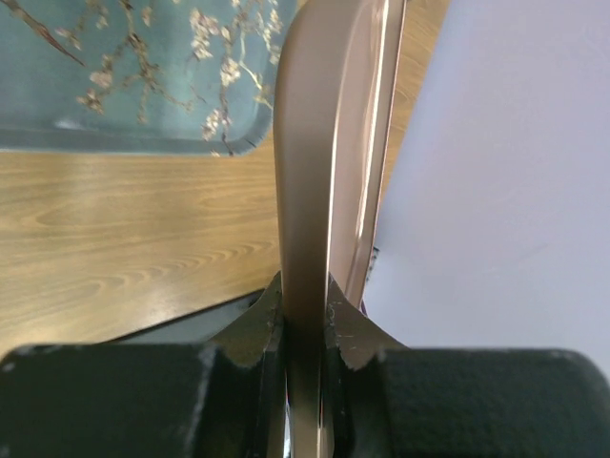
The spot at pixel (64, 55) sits 251 mm from the camera.
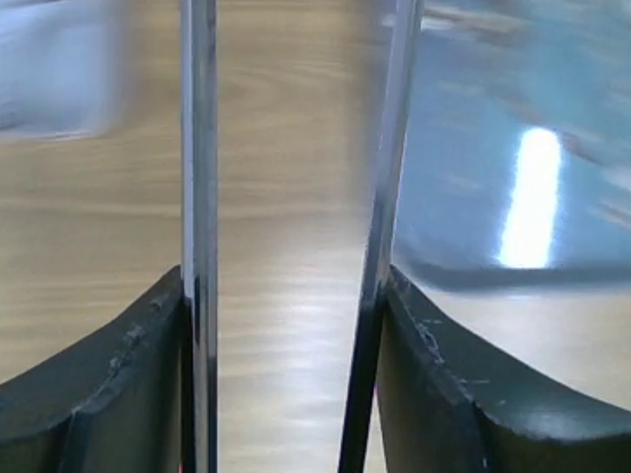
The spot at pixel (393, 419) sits 121 mm from the camera.
